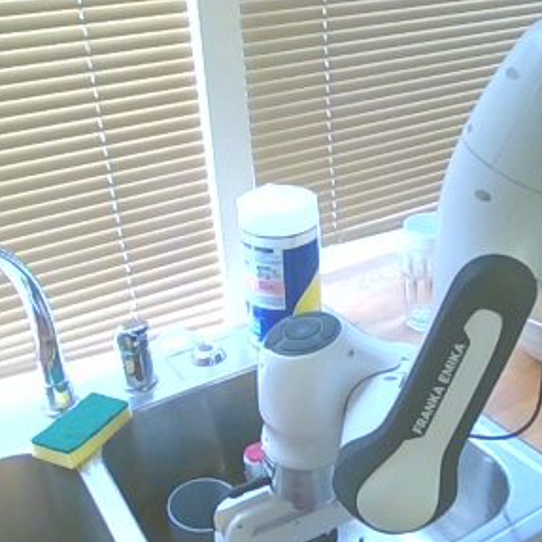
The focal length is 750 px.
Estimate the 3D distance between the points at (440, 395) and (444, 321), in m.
0.056
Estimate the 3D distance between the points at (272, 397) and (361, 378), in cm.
8.2
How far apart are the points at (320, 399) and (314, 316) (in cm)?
7.7
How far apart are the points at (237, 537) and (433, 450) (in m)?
0.224
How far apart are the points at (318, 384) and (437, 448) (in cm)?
11.3
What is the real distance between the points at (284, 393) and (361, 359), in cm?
7.4
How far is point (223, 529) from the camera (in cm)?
71.6
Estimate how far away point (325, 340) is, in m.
0.648
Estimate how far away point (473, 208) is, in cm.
49.4
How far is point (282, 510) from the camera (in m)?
0.729
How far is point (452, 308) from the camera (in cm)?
49.6
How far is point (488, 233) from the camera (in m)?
0.496
